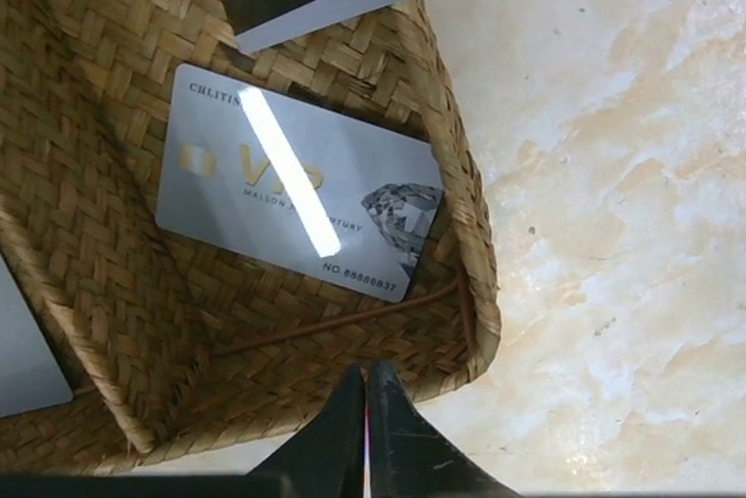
The correct sideways move for the gripper to line up with the wicker tray near (205, 342) is to the left.
The gripper backs away from the thin silver credit card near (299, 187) by moving to the right.
Along the image's vertical axis, the thin silver credit card is displaced from the wicker tray near (205, 342) in this direction: up.
